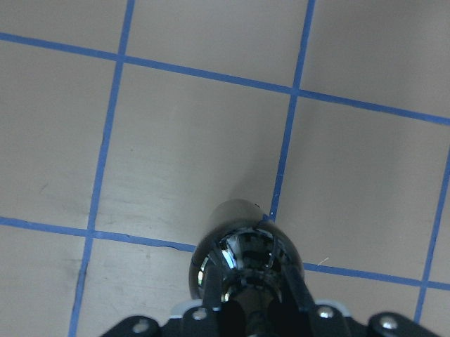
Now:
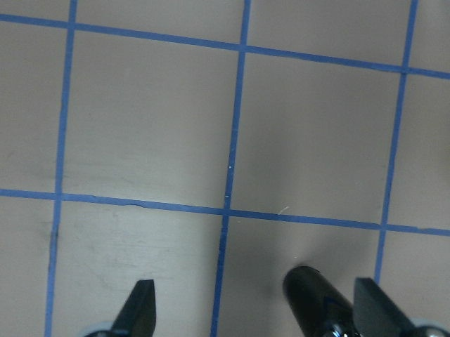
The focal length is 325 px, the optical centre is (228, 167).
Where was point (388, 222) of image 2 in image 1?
[429, 279]
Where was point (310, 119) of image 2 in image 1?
[357, 169]
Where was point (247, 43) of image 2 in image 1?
[300, 87]
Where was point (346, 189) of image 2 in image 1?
[389, 243]
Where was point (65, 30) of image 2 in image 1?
[114, 62]
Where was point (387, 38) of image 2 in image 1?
[440, 91]
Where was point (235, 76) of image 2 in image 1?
[284, 119]
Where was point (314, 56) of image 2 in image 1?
[366, 105]
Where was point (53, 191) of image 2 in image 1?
[86, 227]
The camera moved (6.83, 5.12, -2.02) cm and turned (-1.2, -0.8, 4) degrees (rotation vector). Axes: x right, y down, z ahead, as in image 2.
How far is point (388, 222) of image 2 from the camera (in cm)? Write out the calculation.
Same point in image 1: (429, 279)
Lens distortion: small
Corrected for the turn = (429, 279) rotated by (1.2, 0.8, -4) degrees = (441, 258)
Disparity in x = 441 - 388 = 53 px
Pixels from centre = 441 - 228 = 213 px
Depth = (focal length * move right - pixels from centre * move ahead) / disparity = (325 * 6.83 - 213 * (-2.02)) / 53 = (2219.75 - (-430.26)) / 53 = 2650.01 / 53 = 50.0 cm
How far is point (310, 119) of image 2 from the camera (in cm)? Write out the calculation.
Same point in image 1: (357, 169)
Lens distortion: small
Corrected for the turn = (357, 169) rotated by (1.2, 0.8, -4) degrees = (362, 153)
Disparity in x = 362 - 310 = 52 px
Pixels from centre = 362 - 228 = 134 px
Depth = (focal length * move right - pixels from centre * move ahead) / disparity = (325 * 6.83 - 134 * (-2.02)) / 52 = (2219.75 - (-270.68)) / 52 = 2490.43 / 52 = 47.9 cm
